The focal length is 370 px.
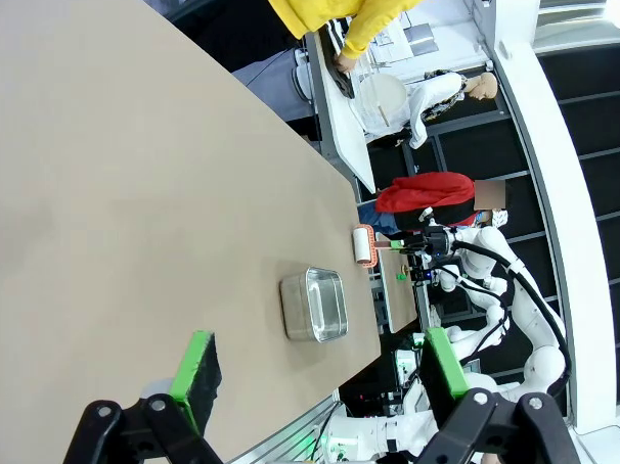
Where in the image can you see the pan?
(314, 305)

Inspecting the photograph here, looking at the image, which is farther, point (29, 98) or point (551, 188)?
point (551, 188)

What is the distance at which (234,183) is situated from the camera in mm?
551

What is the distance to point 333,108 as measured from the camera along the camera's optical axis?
134.7 cm

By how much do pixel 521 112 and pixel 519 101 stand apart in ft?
0.504

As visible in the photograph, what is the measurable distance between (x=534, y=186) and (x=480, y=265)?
385.5cm

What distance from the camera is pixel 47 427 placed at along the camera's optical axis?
7.94 inches

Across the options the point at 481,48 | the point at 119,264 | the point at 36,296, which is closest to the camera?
the point at 36,296

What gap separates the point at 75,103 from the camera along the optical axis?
293 mm

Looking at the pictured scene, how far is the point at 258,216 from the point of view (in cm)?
59.6

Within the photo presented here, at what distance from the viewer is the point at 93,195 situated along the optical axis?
0.995 ft

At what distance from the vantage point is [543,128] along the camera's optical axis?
389.8 cm

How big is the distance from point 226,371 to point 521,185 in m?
4.745

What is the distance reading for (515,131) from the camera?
427.9cm

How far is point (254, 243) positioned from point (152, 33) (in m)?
0.344

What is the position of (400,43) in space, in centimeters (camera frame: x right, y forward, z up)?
(94.1, 347.8, 197.8)

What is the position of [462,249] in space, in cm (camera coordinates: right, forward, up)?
(48.3, 110.8, -5.6)

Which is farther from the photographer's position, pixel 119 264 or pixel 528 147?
pixel 528 147
